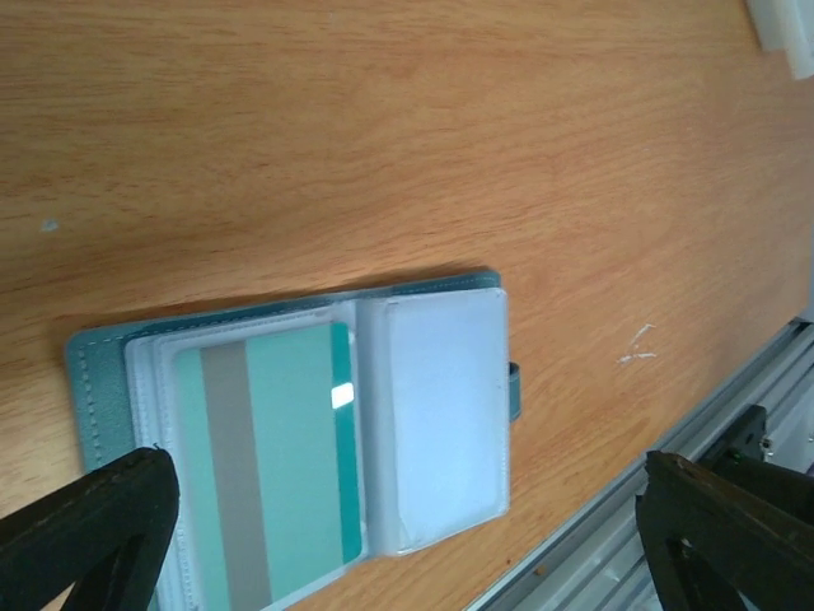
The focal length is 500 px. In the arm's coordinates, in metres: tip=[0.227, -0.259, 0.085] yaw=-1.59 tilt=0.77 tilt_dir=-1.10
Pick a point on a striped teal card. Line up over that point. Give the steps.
Striped teal card: pixel (263, 404)
Spot straight below the gripper: (262, 397)
Gap right in the image ≈ 0.000 m
Gap up in the image ≈ -0.002 m
Image right, in the arm's axes = (cos(yaw), sin(yaw)) = (cos(-1.59), sin(-1.59)) = (-0.019, -1.000)
Image up, in the arm's axes = (-sin(yaw), cos(yaw)) = (1.000, -0.019)
Move = gap right × image right + gap up × image up = 0.000 × (-0.019, -1.000) + (-0.002) × (1.000, -0.019) = (-0.002, 0.000) m
Target = tip + move = (0.227, -0.259) + (-0.002, 0.000) = (0.225, -0.259) m
Distance to move = √((-0.002)² + 0.000²) = 0.002 m
Already lined up (within 0.02 m)? 0.002 < 0.02, so yes
